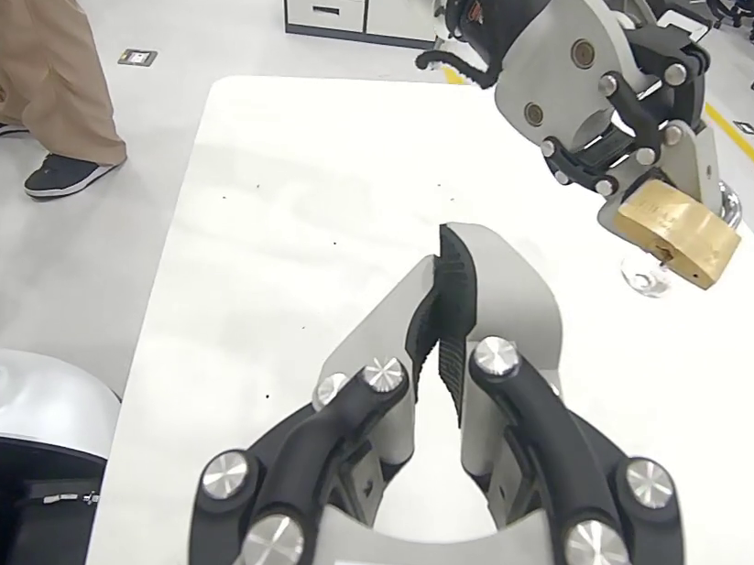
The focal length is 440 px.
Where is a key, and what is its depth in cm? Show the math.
Pixel: (648, 278)
Opposite edges: (621, 261), (667, 289)
Apparent span = √((667 - 621)² + (289 - 261)²) = 54 px
Real span ≈ 4.8 cm
Distance = focal length · real span / apparent span = 440 · 4.8 / 54 = 39.1 cm
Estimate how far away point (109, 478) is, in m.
0.25
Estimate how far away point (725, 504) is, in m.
0.28
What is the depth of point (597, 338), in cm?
35.5
